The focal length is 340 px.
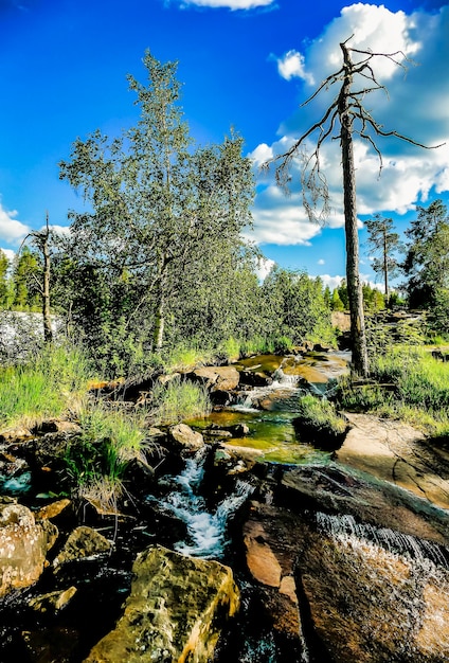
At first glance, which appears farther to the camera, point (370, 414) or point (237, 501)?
point (370, 414)

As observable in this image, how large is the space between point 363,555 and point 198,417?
5.18 metres

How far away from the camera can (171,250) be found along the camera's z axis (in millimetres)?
11500

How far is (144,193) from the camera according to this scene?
1087 cm

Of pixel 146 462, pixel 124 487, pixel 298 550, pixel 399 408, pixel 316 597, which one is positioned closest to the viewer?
pixel 316 597

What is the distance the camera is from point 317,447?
5.88 m

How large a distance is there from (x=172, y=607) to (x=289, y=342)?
16530 millimetres

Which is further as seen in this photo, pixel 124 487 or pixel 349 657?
pixel 124 487

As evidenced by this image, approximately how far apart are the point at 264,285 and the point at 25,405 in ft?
48.6

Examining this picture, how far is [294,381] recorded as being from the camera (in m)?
11.6

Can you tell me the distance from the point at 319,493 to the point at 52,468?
10.9ft

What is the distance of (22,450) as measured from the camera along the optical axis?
16.3ft

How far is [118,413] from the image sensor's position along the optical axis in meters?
5.00

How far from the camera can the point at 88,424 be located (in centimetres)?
468

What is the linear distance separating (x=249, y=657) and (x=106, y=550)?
1623 millimetres

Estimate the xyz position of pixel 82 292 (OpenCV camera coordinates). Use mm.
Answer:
(-4335, -1176, 10453)

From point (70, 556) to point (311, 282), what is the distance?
802 inches

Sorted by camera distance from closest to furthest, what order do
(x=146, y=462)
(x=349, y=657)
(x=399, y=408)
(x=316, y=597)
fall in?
1. (x=349, y=657)
2. (x=316, y=597)
3. (x=146, y=462)
4. (x=399, y=408)

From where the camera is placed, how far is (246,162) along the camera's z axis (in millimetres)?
12047

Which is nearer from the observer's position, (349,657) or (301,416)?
(349,657)

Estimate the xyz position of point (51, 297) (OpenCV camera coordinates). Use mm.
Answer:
(-5242, -1042, 10398)

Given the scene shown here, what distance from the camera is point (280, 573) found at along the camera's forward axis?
9.48 ft

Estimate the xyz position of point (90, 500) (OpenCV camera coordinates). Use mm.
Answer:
(-1478, 1863, 3789)
